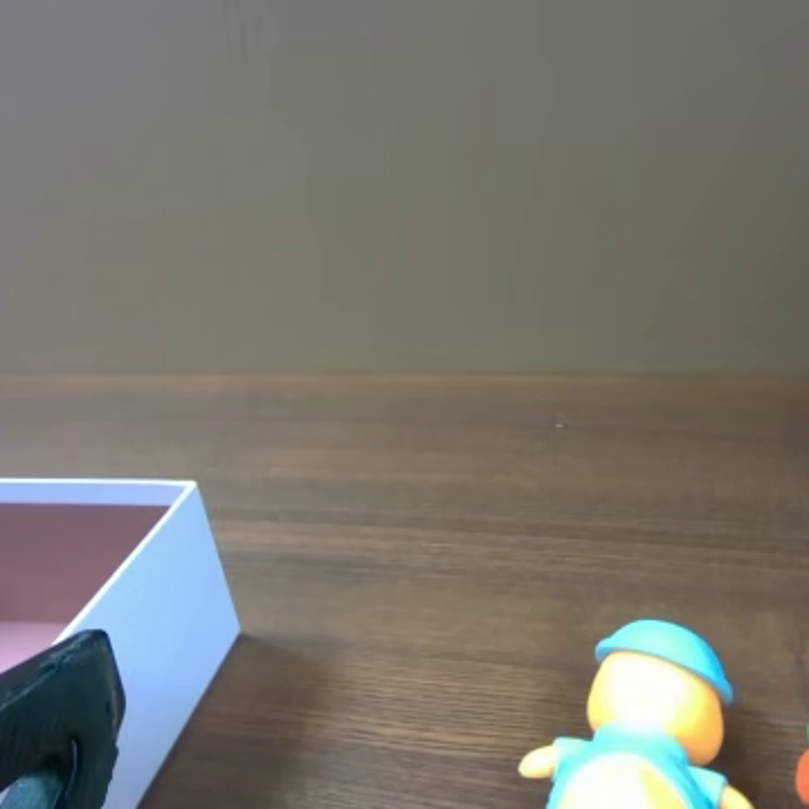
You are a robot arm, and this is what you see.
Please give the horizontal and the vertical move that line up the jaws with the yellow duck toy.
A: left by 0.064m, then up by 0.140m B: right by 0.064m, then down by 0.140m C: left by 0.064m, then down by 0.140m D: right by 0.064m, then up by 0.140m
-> B
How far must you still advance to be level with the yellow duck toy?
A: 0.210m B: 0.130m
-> B
